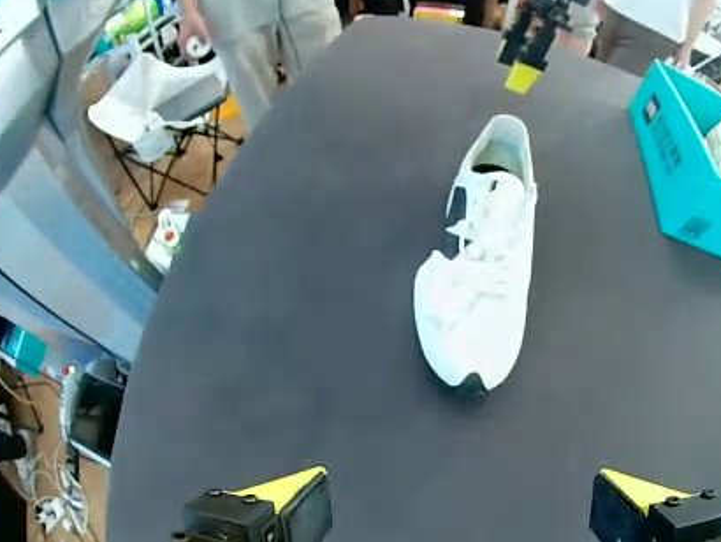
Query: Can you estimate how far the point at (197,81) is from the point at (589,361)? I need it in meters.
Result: 1.815
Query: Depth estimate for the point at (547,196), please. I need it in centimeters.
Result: 44.6
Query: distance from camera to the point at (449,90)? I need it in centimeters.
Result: 58.9
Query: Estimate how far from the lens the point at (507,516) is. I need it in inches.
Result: 10.2
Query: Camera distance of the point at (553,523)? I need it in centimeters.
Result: 24.7
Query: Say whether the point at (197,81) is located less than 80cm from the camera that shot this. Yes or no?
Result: No
